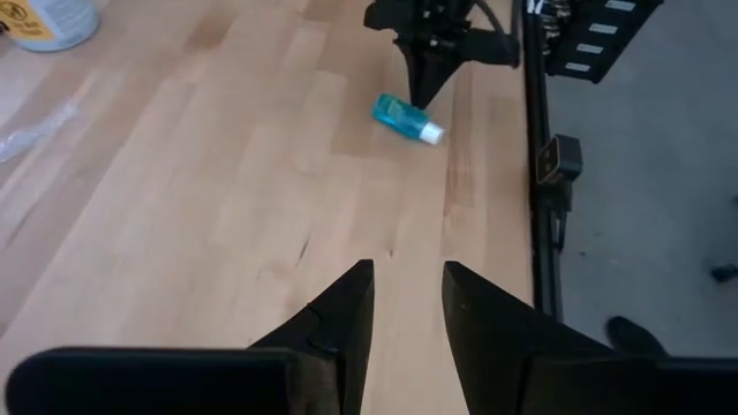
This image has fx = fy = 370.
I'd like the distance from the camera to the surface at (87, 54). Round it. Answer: 50 cm
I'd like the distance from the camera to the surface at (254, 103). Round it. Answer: 47 cm
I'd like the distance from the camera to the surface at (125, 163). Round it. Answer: 42 cm
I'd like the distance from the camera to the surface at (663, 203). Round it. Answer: 143 cm
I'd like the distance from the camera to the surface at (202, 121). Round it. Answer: 45 cm
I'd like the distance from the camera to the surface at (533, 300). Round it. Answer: 37 cm
